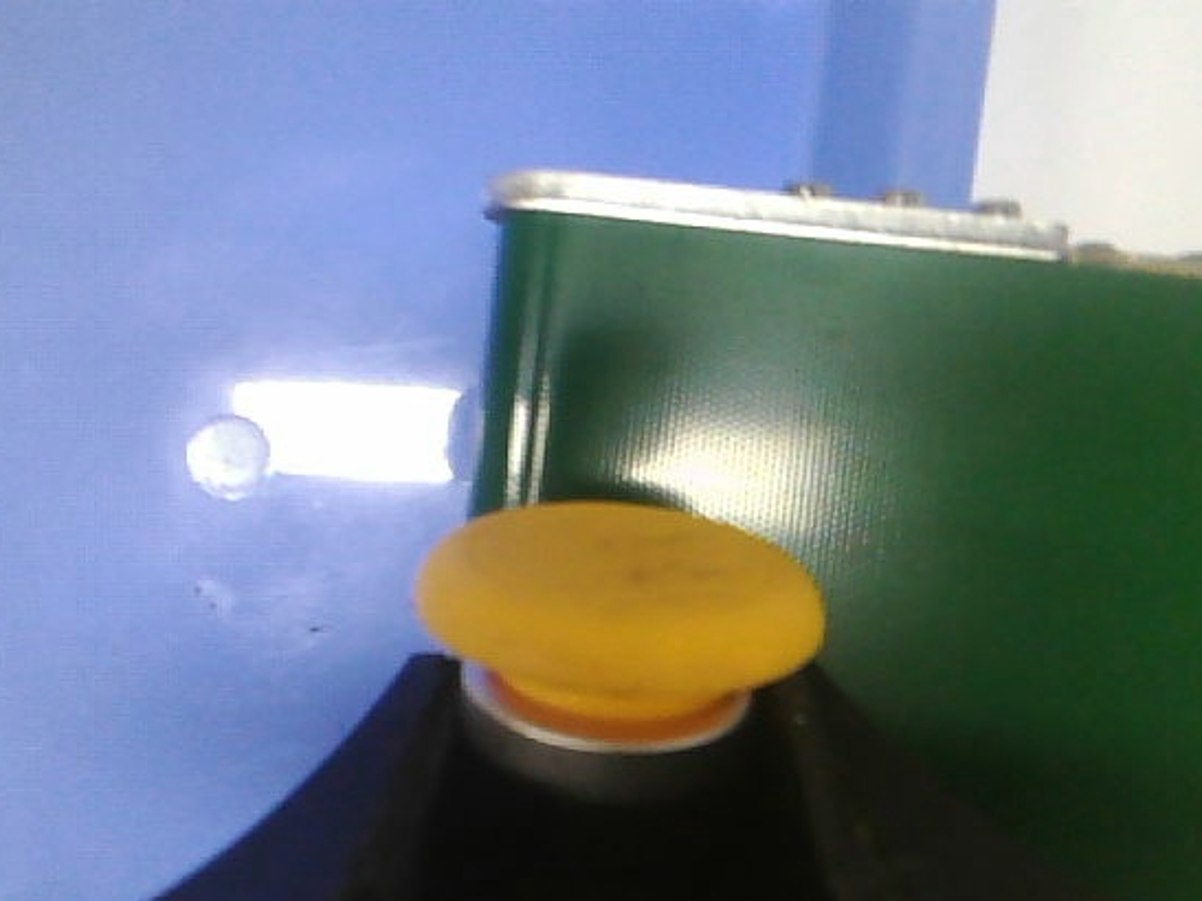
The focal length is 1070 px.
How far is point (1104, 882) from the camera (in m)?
0.16
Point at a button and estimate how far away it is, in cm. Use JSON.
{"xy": [618, 598], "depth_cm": 10.9}
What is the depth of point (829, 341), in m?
0.16
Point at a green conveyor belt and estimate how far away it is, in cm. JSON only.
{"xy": [956, 638], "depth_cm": 15.7}
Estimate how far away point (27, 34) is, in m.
0.21
